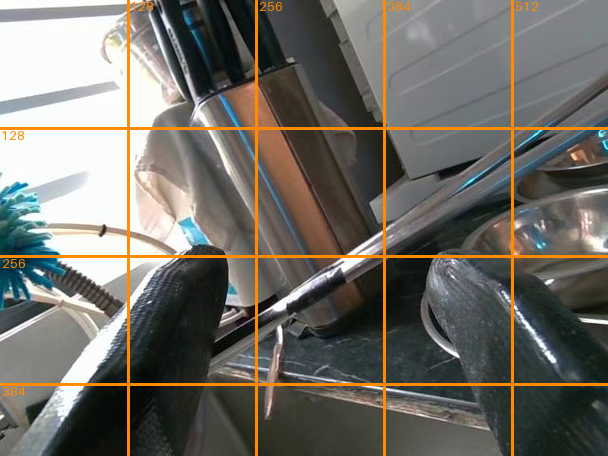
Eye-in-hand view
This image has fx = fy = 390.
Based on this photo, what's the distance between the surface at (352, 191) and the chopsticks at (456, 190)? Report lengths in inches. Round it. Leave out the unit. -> 11
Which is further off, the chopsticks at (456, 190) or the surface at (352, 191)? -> surface at (352, 191)
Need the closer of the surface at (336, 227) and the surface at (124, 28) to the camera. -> surface at (336, 227)
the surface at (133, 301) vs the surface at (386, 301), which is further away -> surface at (386, 301)
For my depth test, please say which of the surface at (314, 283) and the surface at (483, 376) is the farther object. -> surface at (314, 283)
